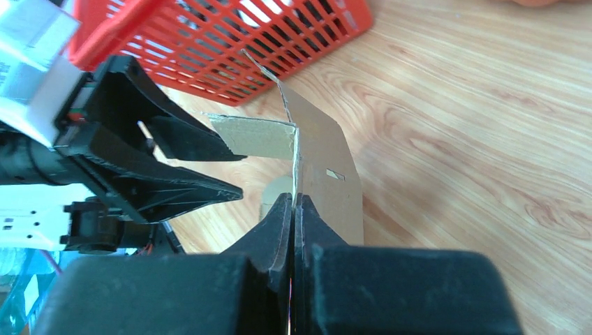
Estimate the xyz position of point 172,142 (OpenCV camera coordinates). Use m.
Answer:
(-0.103, -0.020, 0.255)

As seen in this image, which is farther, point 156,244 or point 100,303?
point 156,244

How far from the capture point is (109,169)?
0.19m

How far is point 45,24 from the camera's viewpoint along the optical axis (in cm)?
13.9

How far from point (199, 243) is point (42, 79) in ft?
1.27

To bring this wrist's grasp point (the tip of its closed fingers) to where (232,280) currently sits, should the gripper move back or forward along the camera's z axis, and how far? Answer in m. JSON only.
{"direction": "back", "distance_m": 0.117}

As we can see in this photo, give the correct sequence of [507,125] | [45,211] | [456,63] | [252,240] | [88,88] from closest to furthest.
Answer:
[252,240]
[88,88]
[507,125]
[456,63]
[45,211]

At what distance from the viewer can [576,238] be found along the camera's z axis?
0.799 feet

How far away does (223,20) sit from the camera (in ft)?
1.12

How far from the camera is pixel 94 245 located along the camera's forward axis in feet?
1.52

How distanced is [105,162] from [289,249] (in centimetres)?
14.4

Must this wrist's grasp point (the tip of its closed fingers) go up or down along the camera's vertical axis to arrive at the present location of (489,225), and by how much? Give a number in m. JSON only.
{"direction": "down", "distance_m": 0.038}

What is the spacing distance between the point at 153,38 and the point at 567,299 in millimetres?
450

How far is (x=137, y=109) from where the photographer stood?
22.6cm

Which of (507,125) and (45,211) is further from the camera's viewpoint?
(45,211)

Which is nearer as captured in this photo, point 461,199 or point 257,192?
point 461,199

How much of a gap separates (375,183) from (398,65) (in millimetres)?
147

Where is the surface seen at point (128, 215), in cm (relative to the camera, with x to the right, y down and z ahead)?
(-12.8, 3.8, 23.1)

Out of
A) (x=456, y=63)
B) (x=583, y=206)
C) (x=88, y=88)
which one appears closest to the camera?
(x=88, y=88)

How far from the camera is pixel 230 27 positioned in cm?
33.1

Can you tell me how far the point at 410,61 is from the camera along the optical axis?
1.171 feet

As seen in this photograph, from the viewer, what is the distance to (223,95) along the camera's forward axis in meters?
0.47

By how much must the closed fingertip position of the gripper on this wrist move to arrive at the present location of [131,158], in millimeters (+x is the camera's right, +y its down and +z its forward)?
(-98, -23, 42)

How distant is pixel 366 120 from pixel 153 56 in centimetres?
26.6

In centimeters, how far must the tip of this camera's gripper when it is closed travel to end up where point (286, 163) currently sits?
28.5

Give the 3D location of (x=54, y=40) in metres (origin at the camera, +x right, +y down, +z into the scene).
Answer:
(-0.113, -0.060, 0.141)

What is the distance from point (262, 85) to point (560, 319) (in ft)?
1.39
